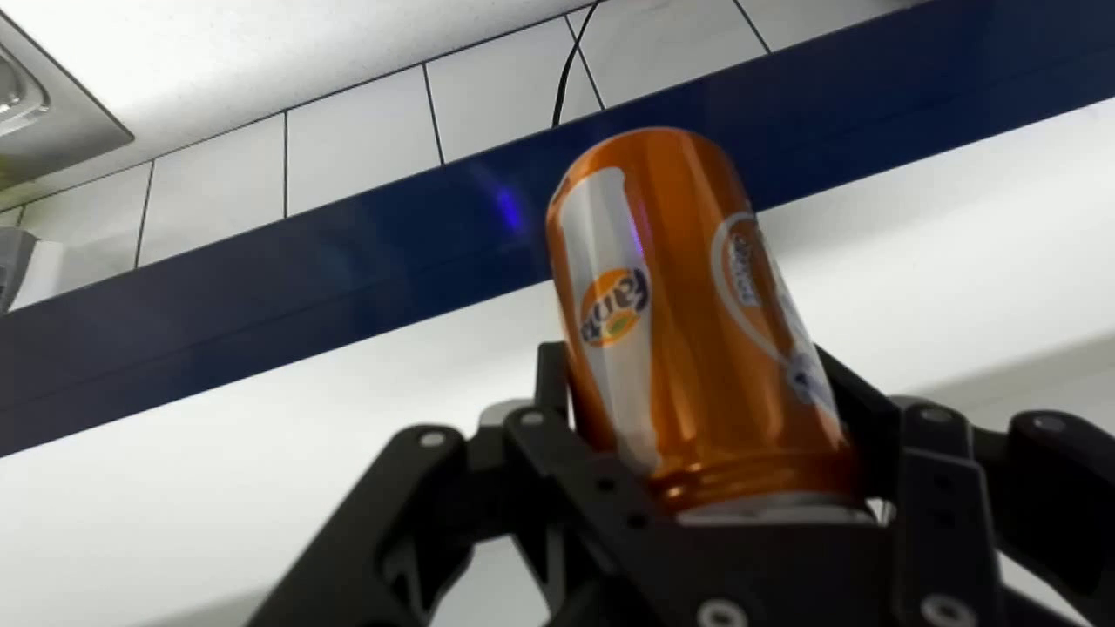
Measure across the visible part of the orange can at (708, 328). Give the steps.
Physical size ≈ 5.4 cm
Opposite edges: (570, 381), (790, 298)
Size in pixels = √((790 − 570)² + (381 − 298)²) = 235 px
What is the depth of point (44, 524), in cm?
28.4
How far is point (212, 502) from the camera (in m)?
0.301
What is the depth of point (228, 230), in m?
0.781
